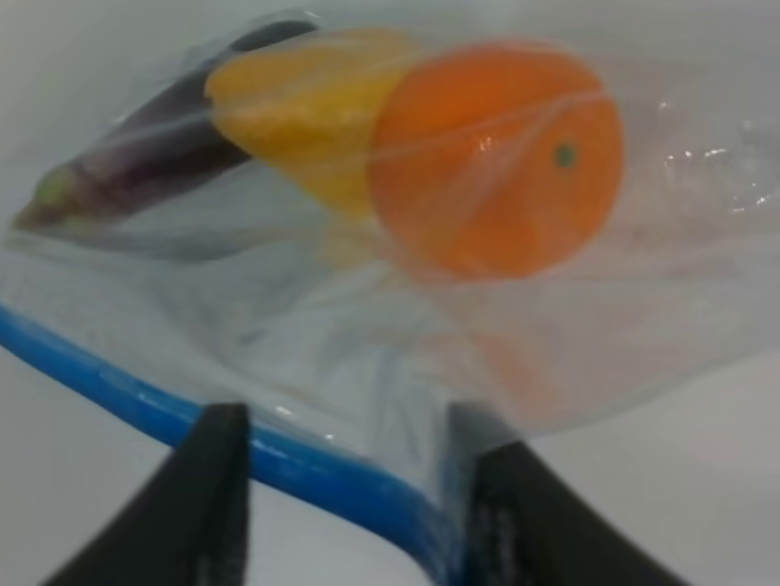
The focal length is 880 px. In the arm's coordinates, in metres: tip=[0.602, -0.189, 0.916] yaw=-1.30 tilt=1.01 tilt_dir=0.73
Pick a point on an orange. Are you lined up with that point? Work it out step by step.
Orange: pixel (497, 157)
Where the gripper would land, going straight down: (663, 569)
Offset right in the image: about -0.028 m
Offset up in the image: about 0.135 m
Image right, in the arm's axes = (cos(yaw), sin(yaw)) = (cos(-1.30), sin(-1.30)) = (0.267, -0.964)
Image up, in the arm's axes = (-sin(yaw), cos(yaw)) = (0.964, 0.267)
Move = offset right * image right + offset up * image up = -0.028 * (0.267, -0.964) + 0.135 * (0.964, 0.267) = (0.123, 0.063) m
Goal = tip + move = (0.602, -0.189) + (0.123, 0.063) = (0.725, -0.126) m
Distance to move = sqrt(0.123^2 + 0.063^2) = 0.138 m
Lined up (within 0.02 m)? 0.138 >= 0.02, so no
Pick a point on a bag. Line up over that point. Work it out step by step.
Bag: pixel (368, 233)
Where the gripper would land, going straight down: (663, 569)
Offset right in the image: about -0.086 m
Offset up in the image: about 0.127 m
Image right, in the arm's axes = (cos(yaw), sin(yaw)) = (cos(-1.30), sin(-1.30)) = (0.267, -0.964)
Image up, in the arm's axes = (-sin(yaw), cos(yaw)) = (0.964, 0.267)
Move = offset right * image right + offset up * image up = -0.086 * (0.267, -0.964) + 0.127 * (0.964, 0.267) = (0.099, 0.117) m
Goal = tip + move = (0.602, -0.189) + (0.099, 0.117) = (0.701, -0.072) m
Distance to move = sqrt(0.099^2 + 0.117^2) = 0.153 m
Lined up to begin with (within 0.02 m)? 0.153 >= 0.02, so no
